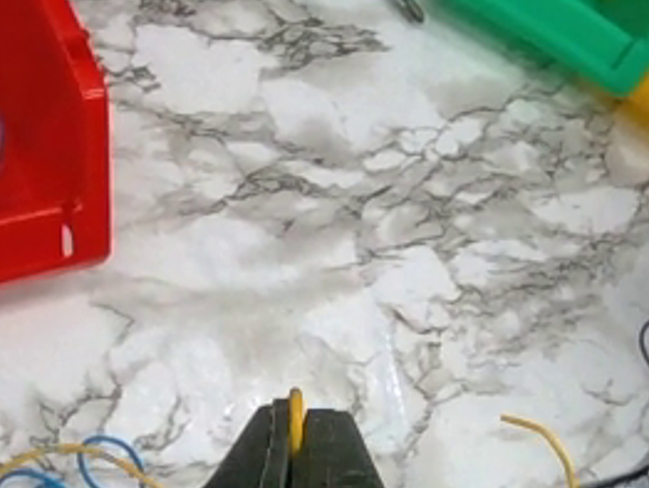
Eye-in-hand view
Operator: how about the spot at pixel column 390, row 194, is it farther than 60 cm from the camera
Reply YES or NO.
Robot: NO
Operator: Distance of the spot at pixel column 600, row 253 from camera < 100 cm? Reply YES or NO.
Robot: YES
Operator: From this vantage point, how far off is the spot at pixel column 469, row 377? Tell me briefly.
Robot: About 43.7 cm from the camera.
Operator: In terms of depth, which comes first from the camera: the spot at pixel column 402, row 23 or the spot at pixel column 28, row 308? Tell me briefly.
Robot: the spot at pixel column 28, row 308
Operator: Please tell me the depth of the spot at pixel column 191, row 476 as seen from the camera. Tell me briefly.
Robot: Estimated at 36.4 cm.
